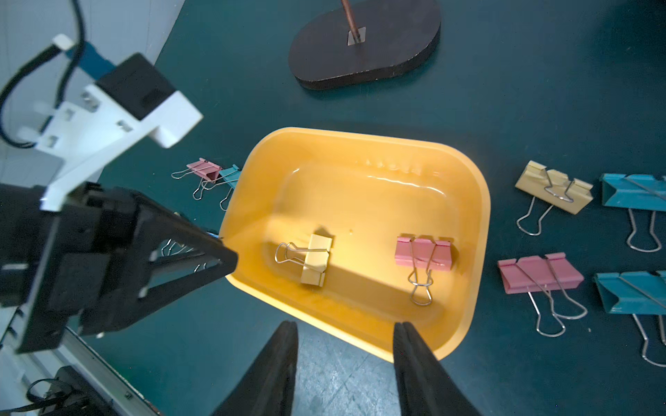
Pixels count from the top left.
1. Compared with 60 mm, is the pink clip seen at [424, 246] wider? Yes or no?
No
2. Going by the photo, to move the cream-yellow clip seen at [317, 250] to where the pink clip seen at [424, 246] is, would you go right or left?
Right
